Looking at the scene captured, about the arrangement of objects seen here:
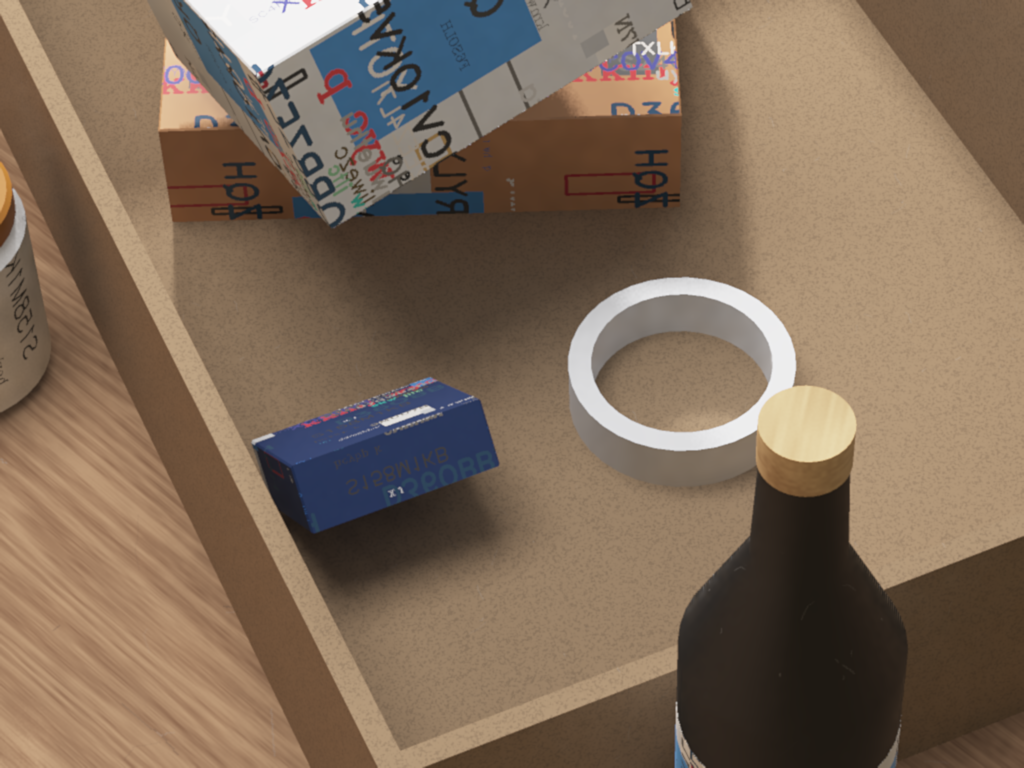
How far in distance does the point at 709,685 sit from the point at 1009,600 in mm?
198

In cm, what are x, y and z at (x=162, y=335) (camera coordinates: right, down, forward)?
(-13.5, -1.9, 128.1)

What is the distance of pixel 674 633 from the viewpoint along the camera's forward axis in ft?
4.35

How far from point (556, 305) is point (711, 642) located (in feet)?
1.26

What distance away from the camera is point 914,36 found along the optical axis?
1507 mm

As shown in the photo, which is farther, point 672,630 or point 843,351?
point 843,351

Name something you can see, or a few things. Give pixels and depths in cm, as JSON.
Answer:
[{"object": "bottle", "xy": [793, 616], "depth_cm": 105.3}]

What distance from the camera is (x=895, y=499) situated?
136.8 centimetres

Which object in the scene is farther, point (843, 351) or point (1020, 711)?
point (843, 351)

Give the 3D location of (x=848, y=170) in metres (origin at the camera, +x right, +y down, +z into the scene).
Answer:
(0.151, -0.096, 1.488)

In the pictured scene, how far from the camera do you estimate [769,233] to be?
146.5cm

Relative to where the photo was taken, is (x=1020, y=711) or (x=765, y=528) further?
(x=1020, y=711)

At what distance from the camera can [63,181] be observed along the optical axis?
4.560 feet

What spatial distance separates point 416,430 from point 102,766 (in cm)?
18.0

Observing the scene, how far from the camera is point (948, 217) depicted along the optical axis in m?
1.47

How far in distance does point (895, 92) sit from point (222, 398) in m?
0.35

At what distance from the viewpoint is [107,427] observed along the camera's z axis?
1408mm

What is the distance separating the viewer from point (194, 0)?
1.31 meters
